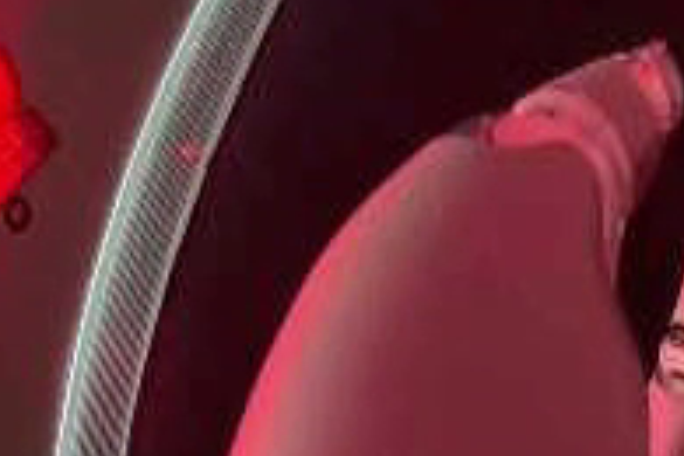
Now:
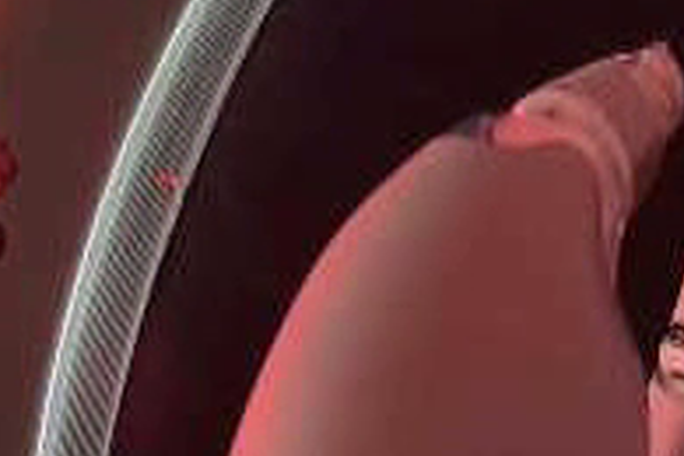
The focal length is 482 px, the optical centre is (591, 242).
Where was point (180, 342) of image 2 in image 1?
[202, 309]
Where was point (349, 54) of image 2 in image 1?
[371, 27]
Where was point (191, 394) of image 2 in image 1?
[212, 361]
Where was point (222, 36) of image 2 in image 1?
[244, 10]
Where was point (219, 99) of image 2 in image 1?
[240, 72]
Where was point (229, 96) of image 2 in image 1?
[251, 68]
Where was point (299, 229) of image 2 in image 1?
[322, 199]
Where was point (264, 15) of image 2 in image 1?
out of view
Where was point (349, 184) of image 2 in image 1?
[371, 154]
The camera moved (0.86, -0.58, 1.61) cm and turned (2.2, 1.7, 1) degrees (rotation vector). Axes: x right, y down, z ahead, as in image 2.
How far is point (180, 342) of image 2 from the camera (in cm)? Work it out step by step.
Same point in image 1: (202, 309)
Lens distortion: too large to triangulate
Estimated depth ≈ 84.9 cm
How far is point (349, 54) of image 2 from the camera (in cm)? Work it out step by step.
Same point in image 1: (371, 27)
Lens distortion: too large to triangulate
Estimated depth ≈ 97.4 cm
